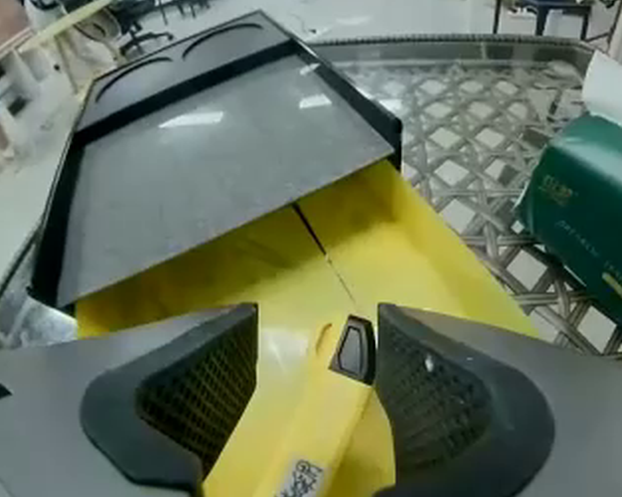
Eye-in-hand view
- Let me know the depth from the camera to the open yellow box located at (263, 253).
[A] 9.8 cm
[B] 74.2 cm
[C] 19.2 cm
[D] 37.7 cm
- C
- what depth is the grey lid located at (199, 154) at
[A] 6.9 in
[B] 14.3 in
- A
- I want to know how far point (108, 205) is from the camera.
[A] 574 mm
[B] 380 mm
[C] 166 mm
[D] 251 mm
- C
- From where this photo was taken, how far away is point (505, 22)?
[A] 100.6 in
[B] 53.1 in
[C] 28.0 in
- B
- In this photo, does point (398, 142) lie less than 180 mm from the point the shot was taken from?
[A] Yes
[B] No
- A
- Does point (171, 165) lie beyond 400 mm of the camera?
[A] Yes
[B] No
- B
